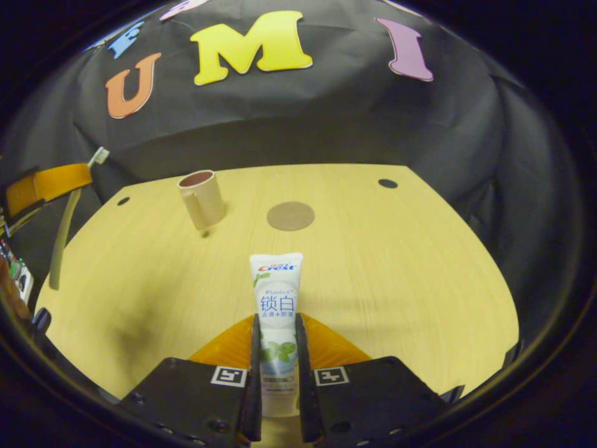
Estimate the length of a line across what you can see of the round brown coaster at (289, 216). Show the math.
Real size ~ 9.6 cm
Edges: (267, 216), (314, 216)
Apparent size = 314 - 267 = 47 px
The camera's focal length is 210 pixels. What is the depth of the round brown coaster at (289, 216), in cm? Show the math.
Depth = focal length * real size / apparent size = 210 * 9.6 / 47 = 42.9 cm
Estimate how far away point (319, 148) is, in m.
0.565
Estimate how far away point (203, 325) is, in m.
0.244
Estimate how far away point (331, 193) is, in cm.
46.7
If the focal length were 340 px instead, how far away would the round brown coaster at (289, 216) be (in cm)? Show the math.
Depth = focal length * real size / apparent size = 340 * 9.6 / 47 = 69.4 cm
